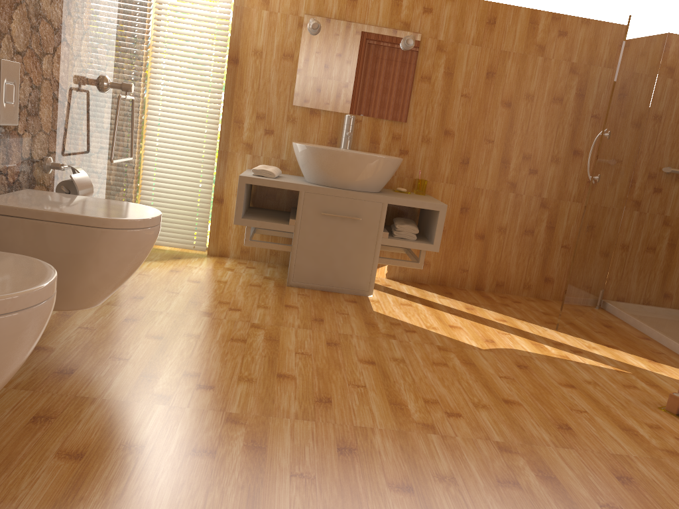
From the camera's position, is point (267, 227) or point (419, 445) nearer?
point (419, 445)

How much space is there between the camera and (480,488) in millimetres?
1576

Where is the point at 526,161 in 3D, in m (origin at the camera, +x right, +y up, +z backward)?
(1.17, 0.58, -3.69)

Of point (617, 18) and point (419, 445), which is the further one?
point (617, 18)

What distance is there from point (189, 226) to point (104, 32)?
1313mm

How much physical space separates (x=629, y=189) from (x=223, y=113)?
260cm

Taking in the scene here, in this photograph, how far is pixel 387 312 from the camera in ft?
10.0

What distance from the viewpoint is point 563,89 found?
3.60m

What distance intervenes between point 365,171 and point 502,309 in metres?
1.17

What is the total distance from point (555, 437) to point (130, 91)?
231 centimetres

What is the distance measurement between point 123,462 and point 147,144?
2.46 meters

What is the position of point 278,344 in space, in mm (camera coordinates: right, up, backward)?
(-248, -366, -2375)

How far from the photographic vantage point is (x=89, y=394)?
176 cm

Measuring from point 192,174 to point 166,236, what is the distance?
0.42m

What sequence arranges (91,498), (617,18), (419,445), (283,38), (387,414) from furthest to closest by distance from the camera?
(617,18), (283,38), (387,414), (419,445), (91,498)

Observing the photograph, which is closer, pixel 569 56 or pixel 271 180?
pixel 271 180

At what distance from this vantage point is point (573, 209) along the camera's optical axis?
3.77 m

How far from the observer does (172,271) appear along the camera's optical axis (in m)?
3.21

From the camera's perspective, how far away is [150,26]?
3.37 m

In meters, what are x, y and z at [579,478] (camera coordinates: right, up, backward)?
(0.69, -0.65, -1.70)

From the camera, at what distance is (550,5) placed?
3637mm

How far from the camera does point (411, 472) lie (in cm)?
160

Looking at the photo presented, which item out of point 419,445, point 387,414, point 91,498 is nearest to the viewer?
point 91,498
